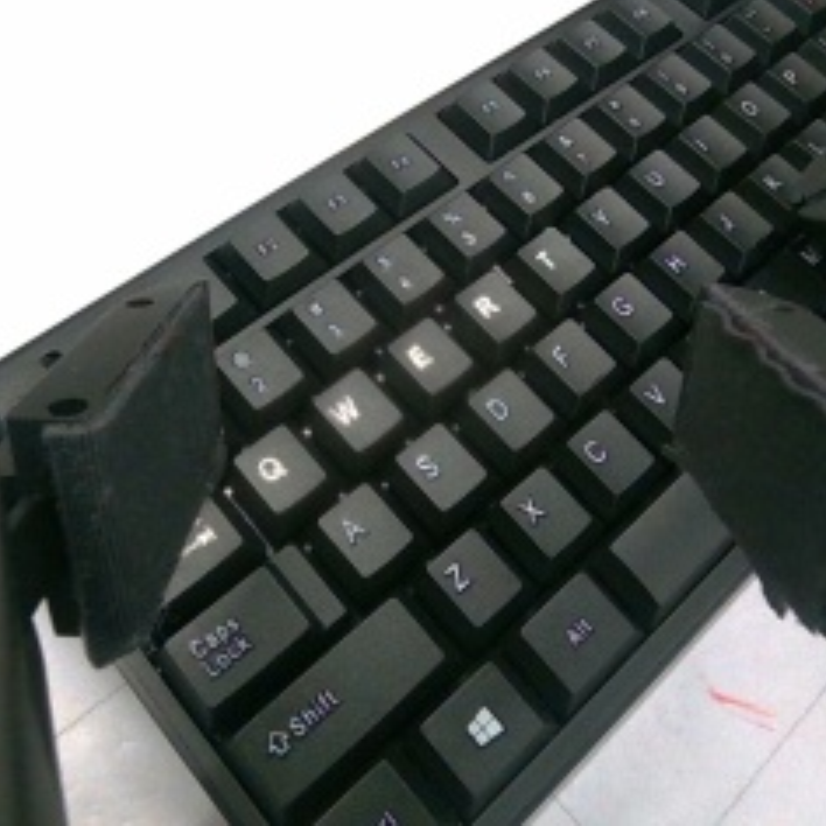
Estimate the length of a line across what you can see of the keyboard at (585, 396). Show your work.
True size ≈ 12.9 cm
Edge pixels: (410, 114), (717, 608)
Apparent size = √((717 − 410)² + (608 − 114)²) = 582 px
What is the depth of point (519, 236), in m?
0.173
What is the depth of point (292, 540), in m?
0.141
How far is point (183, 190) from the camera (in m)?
0.191
